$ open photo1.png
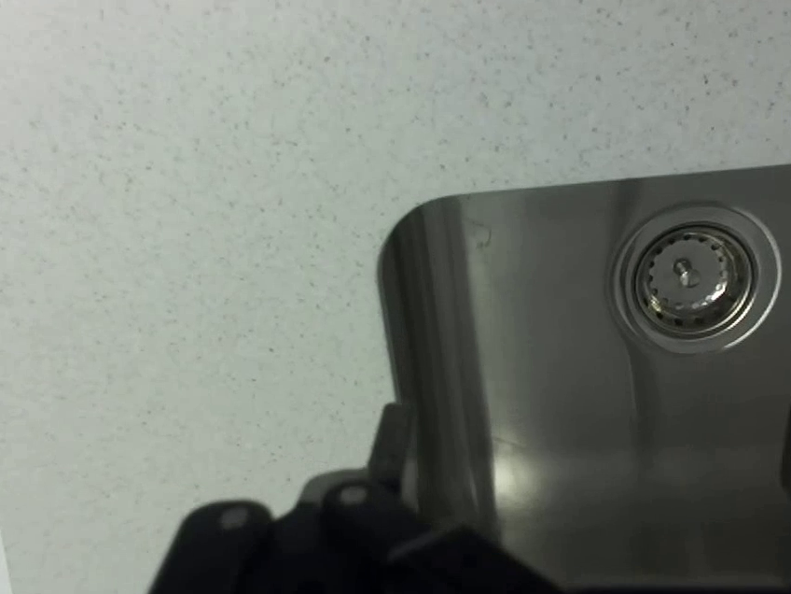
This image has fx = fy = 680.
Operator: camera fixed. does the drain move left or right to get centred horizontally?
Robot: left
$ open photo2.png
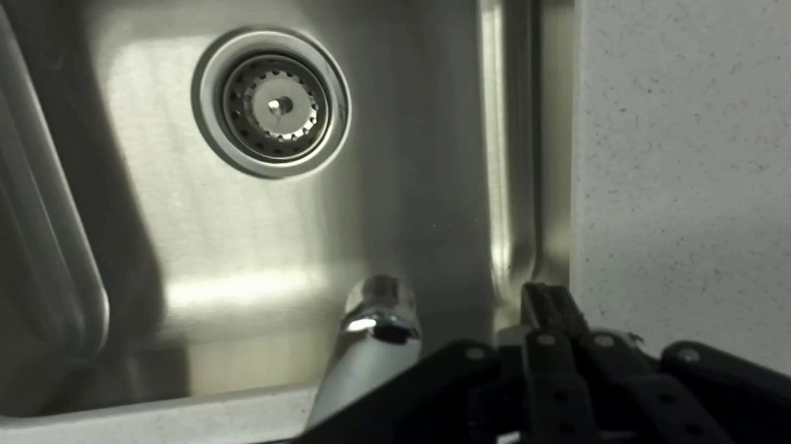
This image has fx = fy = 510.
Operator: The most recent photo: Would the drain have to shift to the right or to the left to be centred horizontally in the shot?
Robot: right
